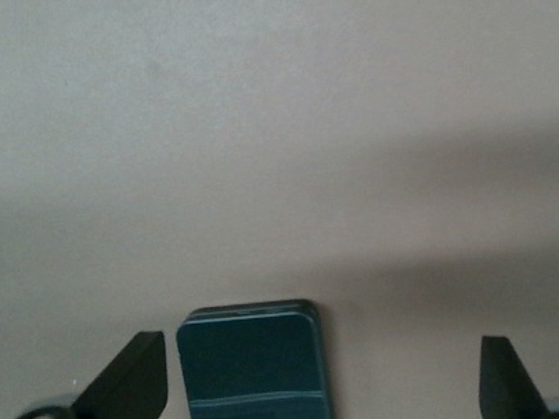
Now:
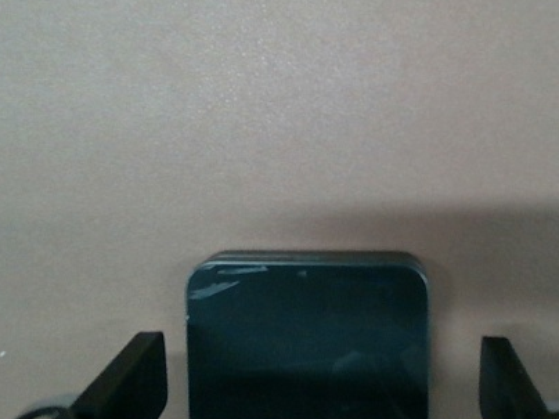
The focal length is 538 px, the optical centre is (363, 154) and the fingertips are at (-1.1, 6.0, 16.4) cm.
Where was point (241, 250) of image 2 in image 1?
[219, 307]
